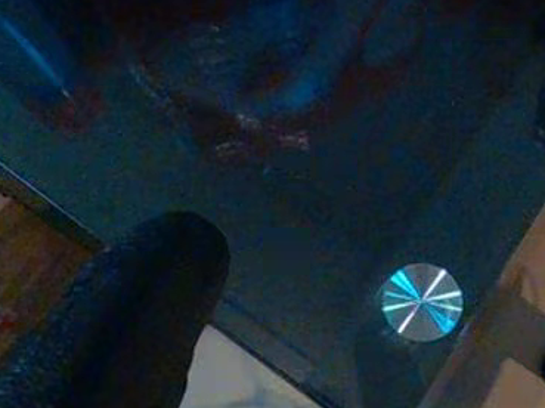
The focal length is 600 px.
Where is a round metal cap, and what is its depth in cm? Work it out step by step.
Location: (421, 299)
Edges: (381, 302), (463, 302)
Span in pixels = 463 − 381 = 82 px
Physical span ≈ 2.9 cm
Depth = focal length × physical span ÷ span in pixels = 600 × 2.9 ÷ 82 = 21.2 cm
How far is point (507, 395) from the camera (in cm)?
73.6
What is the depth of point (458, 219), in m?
0.224
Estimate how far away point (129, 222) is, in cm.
23.3
